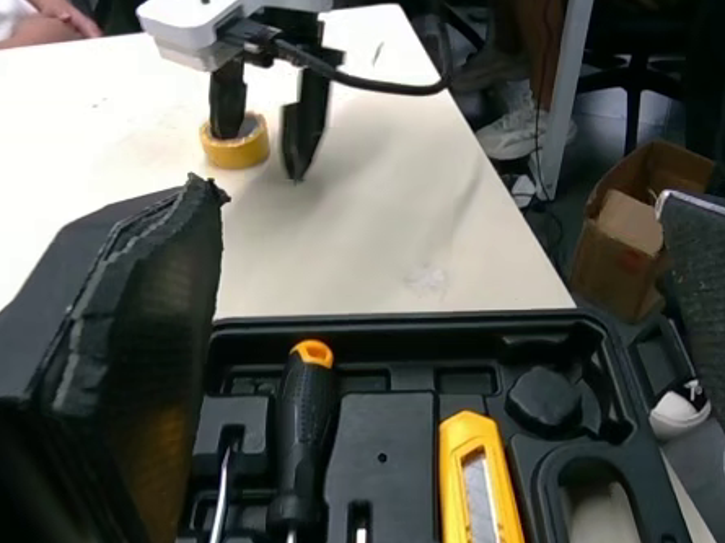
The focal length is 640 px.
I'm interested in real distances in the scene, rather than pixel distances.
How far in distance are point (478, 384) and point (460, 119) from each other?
0.284 meters

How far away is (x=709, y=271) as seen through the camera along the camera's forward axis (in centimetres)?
8.3

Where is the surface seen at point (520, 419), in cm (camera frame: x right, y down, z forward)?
(6.8, 6.3, 27.1)

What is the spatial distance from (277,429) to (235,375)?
44 millimetres

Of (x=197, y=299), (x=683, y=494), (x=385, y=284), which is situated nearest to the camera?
(x=197, y=299)

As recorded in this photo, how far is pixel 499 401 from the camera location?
0.281 meters

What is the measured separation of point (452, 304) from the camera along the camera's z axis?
363 millimetres

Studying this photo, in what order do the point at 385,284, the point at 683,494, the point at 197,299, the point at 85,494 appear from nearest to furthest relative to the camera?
1. the point at 85,494
2. the point at 197,299
3. the point at 683,494
4. the point at 385,284

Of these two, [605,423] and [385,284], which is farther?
[385,284]

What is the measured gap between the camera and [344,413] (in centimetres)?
28.1

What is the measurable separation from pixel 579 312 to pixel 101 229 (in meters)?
0.254

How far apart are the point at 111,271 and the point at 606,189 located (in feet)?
3.909

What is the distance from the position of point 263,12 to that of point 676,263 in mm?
313

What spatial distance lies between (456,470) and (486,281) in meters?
0.146

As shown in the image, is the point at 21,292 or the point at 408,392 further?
the point at 408,392

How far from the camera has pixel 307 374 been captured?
11.09 inches

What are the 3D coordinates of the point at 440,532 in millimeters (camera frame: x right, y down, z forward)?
(30, 99, 243)

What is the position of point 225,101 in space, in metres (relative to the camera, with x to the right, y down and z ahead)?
(-0.093, -0.116, 0.440)

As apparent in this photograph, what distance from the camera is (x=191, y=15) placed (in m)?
0.333

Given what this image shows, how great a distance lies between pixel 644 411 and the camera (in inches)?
10.14

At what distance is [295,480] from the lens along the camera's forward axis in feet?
0.829

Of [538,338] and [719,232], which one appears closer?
[719,232]

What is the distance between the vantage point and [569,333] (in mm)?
291
